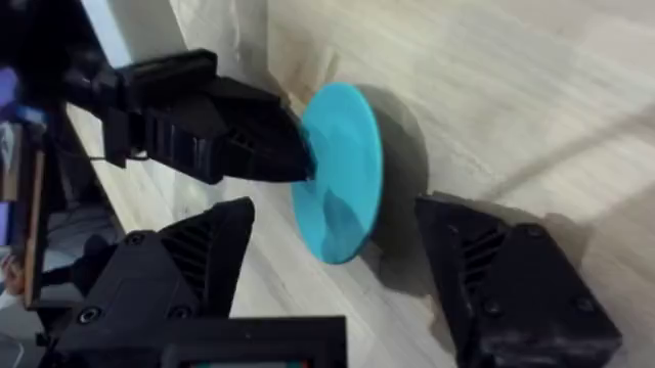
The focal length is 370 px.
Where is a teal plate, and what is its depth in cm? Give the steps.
Location: (335, 198)
Edge pixels: (325, 262), (352, 86)
Apparent size = sqrt((352 - 325)^2 + (262 - 86)^2) = 178 px
Real size: about 11.1 cm
Distance from the camera = focal length * real size / apparent size = 370 * 11.1 / 178 = 23.1 cm
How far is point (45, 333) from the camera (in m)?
0.327
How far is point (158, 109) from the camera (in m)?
0.229
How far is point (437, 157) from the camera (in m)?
0.213
